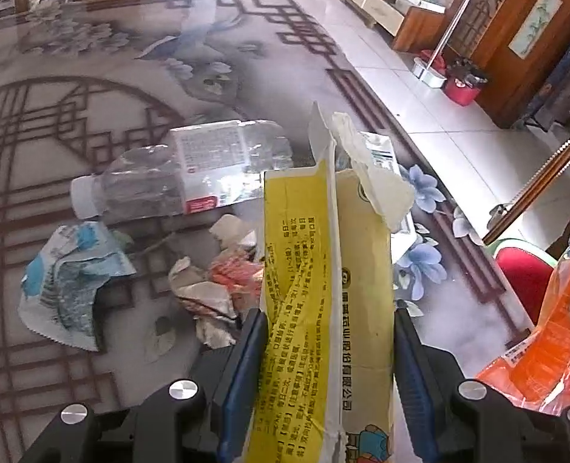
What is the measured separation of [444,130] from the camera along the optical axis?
6.072 feet

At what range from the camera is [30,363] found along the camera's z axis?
0.647ft

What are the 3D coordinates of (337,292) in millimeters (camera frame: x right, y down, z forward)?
(14, 16, 98)

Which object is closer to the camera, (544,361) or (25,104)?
(544,361)

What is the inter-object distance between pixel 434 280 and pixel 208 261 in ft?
0.630

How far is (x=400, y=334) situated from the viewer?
9.9 cm

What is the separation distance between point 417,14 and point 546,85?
3.236ft

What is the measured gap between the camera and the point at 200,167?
257mm

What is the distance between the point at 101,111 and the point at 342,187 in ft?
1.068

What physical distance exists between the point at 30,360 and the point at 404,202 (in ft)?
0.812

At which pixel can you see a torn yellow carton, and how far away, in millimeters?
(322, 337), 95 millimeters

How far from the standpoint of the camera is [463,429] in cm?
6.4

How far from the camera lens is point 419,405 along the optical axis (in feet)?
0.240

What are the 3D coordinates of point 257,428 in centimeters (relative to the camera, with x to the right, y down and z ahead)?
(-0.9, 5.6, 9.6)

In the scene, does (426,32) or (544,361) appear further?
(426,32)

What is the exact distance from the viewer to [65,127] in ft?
1.036

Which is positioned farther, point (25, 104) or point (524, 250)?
point (524, 250)

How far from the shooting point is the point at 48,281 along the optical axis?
7.98 inches
